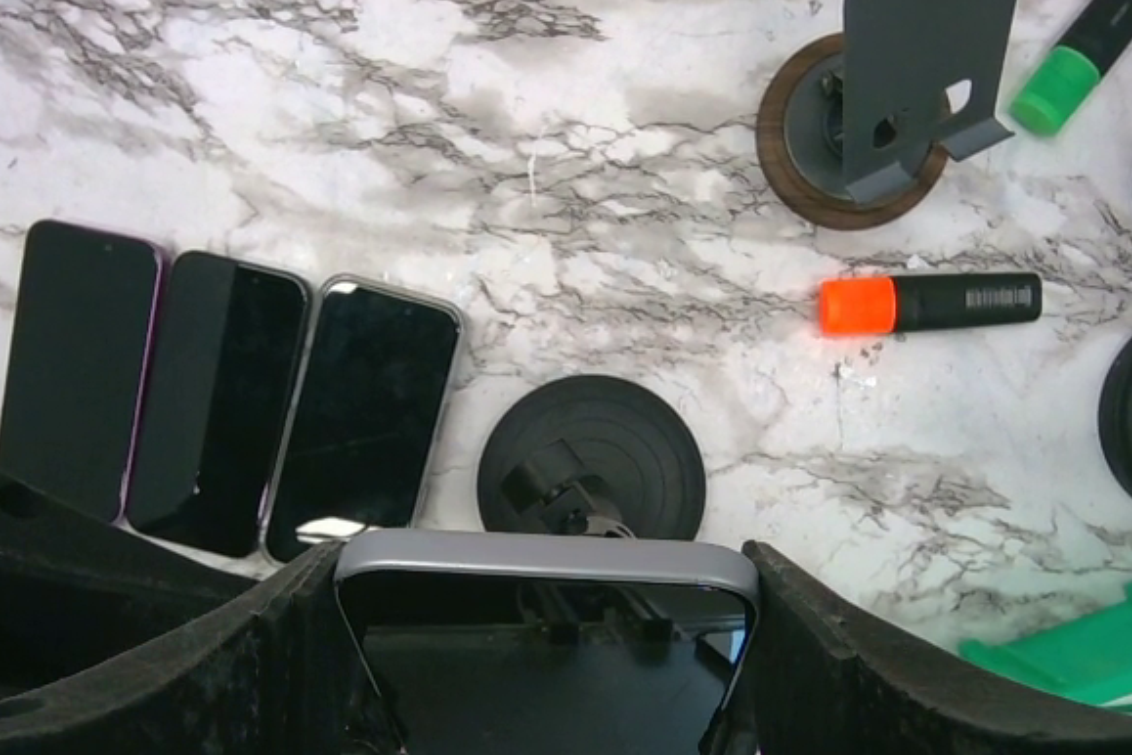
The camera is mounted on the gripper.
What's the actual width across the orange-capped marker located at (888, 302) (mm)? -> 25 mm
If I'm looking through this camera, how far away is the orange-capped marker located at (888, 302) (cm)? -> 36.2 cm
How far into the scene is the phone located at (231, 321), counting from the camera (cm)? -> 37.5 cm
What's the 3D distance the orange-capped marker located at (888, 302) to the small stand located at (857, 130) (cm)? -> 9.0 cm
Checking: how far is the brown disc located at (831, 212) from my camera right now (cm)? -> 36.8 cm
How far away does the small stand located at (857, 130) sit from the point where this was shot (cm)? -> 30.1 cm
